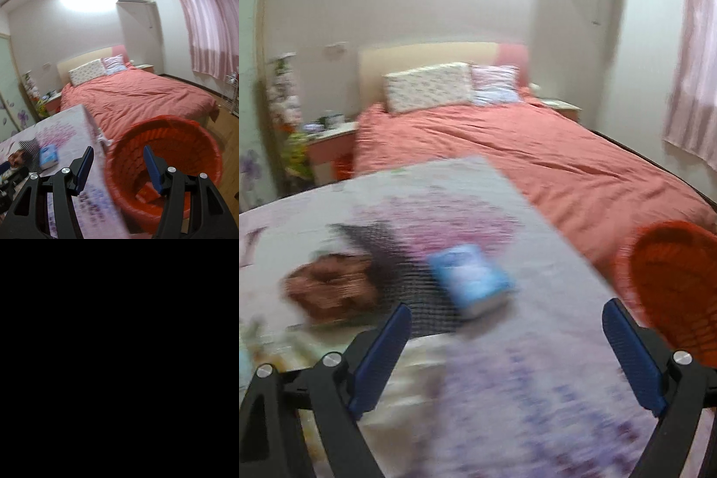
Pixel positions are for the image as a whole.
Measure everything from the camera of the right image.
For the floral tablecloth located at <531, 422> versus the blue tissue pack located at <470, 280>, the deeper object is the blue tissue pack.
The blue tissue pack located at <470, 280> measures 5.0cm across.
The camera sees the brown scrunchie located at <331, 287> at a depth of 16.8cm.
